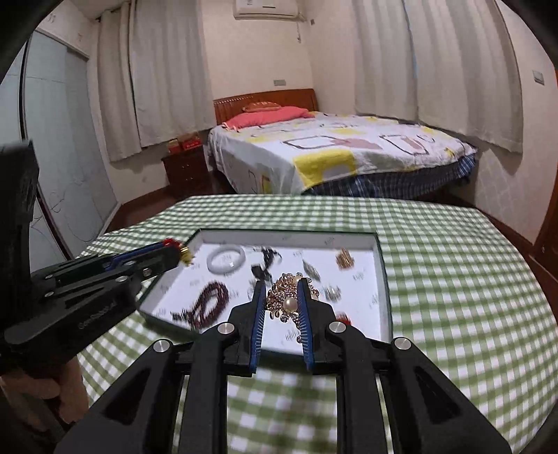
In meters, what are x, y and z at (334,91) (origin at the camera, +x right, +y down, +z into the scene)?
(0.651, -1.743, 2.143)

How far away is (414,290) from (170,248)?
30.5cm

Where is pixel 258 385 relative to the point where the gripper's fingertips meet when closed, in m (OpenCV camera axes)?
(-0.026, 0.124, 0.056)

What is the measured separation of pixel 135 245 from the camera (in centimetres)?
45.8

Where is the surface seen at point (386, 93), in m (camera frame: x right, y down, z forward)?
(0.934, -1.262, 1.439)

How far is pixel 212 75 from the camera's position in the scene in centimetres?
195.0

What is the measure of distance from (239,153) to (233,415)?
3.795 feet

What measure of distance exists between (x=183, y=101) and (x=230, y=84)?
0.614 metres

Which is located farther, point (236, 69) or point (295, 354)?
point (236, 69)

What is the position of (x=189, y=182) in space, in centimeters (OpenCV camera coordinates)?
(-99.3, -56.0, 212.3)

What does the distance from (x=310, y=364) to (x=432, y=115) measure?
186.2 centimetres

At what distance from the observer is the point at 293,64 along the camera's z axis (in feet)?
7.306

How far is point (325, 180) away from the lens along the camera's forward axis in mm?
641

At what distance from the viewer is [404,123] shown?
1446mm

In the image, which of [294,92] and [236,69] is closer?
[236,69]

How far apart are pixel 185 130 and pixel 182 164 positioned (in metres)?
0.451

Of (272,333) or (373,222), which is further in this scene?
(373,222)

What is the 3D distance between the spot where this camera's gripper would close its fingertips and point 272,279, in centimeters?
19.0

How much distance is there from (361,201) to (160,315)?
51.3 cm

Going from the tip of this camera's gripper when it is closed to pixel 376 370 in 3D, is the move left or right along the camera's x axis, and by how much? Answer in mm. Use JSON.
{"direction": "right", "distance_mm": 34}

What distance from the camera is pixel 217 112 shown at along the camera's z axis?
214.2 centimetres

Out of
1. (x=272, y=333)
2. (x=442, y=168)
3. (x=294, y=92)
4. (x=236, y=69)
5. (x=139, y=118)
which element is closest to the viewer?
(x=272, y=333)

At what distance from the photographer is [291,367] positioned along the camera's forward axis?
0.201 metres

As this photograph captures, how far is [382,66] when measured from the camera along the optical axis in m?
1.302

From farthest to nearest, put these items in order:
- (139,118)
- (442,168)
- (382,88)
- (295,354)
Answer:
1. (139,118)
2. (382,88)
3. (442,168)
4. (295,354)

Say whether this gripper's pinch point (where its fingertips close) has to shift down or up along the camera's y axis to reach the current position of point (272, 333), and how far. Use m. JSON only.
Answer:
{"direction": "down", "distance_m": 0.083}

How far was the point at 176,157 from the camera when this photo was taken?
1.932 meters
